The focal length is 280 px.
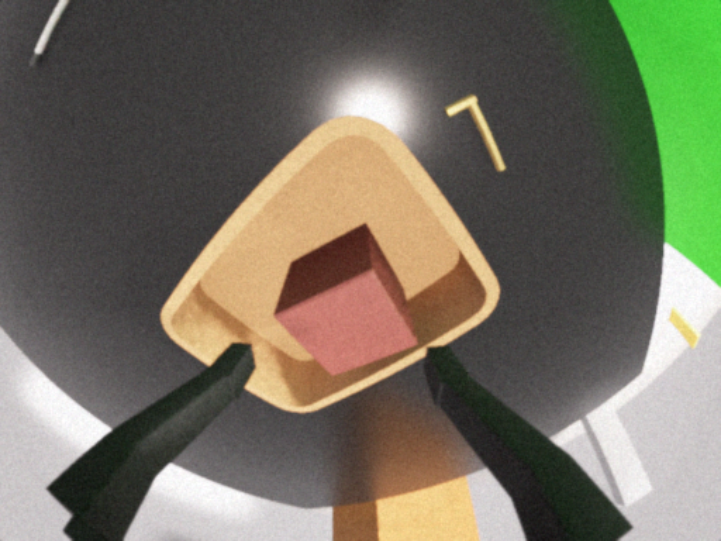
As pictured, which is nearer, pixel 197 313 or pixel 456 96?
pixel 456 96

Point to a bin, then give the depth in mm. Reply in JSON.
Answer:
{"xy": [311, 221], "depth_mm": 166}

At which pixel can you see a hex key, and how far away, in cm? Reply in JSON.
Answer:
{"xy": [480, 124], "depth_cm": 13.4}

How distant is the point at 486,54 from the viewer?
11.4 centimetres

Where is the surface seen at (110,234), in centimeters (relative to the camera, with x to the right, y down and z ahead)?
(-20.4, -2.9, 16.3)

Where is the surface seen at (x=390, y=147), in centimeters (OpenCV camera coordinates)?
(1.2, -4.7, 10.0)

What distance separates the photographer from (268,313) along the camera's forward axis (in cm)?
20.3

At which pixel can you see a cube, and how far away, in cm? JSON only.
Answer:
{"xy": [345, 303], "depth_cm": 12.9}

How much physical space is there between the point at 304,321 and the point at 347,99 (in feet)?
0.390

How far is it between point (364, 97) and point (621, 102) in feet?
0.654

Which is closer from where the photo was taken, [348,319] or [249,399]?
[348,319]

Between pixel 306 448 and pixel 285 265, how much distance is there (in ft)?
1.051

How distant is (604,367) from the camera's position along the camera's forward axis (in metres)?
0.298

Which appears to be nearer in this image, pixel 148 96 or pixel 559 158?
pixel 148 96

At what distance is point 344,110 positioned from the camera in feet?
0.440

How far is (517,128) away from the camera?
5.43 inches

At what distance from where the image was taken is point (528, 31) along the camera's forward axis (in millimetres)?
102

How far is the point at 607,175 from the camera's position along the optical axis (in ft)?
0.491

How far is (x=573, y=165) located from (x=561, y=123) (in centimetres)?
3.3

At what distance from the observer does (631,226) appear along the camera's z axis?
173mm
